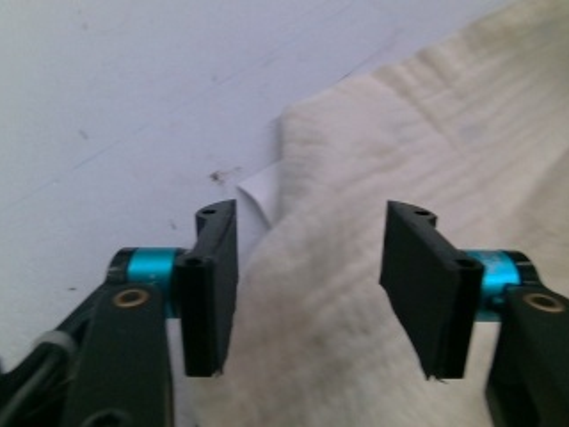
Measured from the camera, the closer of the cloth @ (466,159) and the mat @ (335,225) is the mat.
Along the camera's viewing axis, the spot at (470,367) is 0.122 metres out.
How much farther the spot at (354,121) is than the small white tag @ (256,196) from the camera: 0.031 metres.
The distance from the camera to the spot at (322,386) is 0.122 metres.
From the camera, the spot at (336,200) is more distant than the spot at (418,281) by 0.076 metres.
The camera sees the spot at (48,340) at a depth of 0.062 metres.
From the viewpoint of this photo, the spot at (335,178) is 0.165 metres away.
